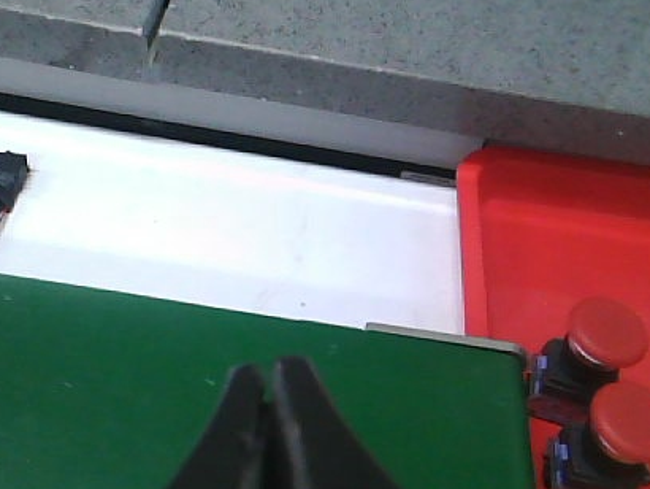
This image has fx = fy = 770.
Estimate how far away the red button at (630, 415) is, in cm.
31.7
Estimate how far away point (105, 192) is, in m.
0.494
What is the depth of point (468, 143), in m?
0.501
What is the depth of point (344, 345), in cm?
35.6
